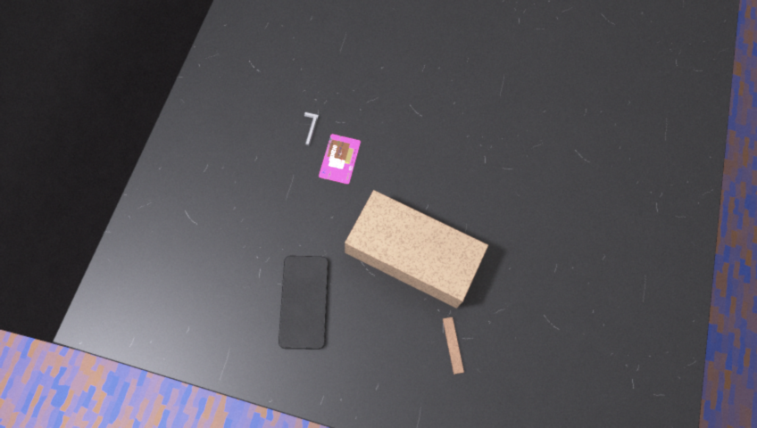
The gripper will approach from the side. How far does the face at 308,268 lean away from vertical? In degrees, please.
90
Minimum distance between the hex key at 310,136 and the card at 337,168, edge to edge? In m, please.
0.031
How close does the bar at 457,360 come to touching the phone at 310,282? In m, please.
0.187
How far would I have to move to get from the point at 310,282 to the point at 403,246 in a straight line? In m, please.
0.162
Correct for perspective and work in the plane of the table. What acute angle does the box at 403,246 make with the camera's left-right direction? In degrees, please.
27
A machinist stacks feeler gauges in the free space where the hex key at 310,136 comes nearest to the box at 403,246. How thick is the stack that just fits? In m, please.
0.153
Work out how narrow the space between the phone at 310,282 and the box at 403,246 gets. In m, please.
0.031
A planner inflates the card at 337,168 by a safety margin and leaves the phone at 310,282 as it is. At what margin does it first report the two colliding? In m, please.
0.137
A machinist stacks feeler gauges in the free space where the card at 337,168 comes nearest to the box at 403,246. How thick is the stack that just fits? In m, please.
0.054
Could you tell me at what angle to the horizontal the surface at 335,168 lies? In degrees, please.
0
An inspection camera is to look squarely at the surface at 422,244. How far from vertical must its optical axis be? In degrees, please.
0
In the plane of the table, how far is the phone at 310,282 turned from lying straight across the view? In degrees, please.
89
